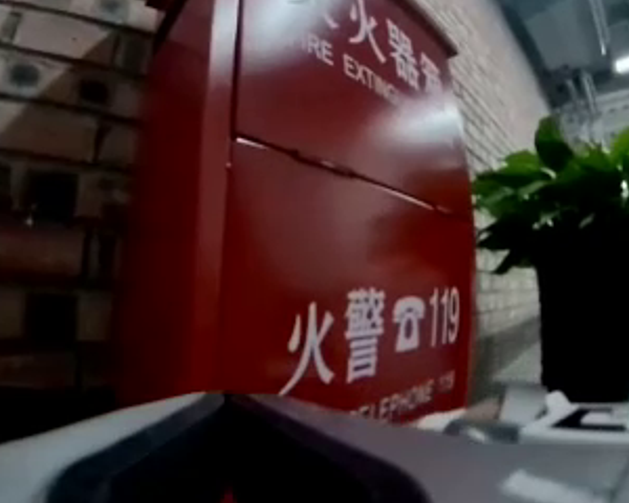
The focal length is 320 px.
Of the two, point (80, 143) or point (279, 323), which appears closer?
point (279, 323)

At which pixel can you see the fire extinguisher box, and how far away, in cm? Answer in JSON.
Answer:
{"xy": [344, 191], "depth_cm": 20.2}

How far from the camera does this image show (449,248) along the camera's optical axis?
31.3cm

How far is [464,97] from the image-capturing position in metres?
0.998

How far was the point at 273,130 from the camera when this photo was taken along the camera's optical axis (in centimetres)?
16.4

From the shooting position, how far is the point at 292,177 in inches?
6.73

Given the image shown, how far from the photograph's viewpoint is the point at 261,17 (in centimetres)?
16.3

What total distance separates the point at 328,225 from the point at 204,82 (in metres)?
0.104

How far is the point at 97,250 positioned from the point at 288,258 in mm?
210

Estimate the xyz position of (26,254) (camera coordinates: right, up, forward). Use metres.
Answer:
(-0.253, -0.005, 0.205)

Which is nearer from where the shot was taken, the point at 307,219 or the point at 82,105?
the point at 307,219

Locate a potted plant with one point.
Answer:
[598,229]

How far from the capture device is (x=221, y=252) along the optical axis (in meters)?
0.137

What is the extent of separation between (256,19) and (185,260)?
148 mm

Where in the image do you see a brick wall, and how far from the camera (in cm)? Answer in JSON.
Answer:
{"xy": [32, 168], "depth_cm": 20.9}

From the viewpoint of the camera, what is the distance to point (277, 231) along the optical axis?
0.162 metres

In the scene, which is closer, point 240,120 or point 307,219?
point 240,120

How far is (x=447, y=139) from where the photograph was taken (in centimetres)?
33.3

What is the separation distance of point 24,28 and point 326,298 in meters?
0.395

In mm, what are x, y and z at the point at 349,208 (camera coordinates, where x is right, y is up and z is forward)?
(22, 27, 204)
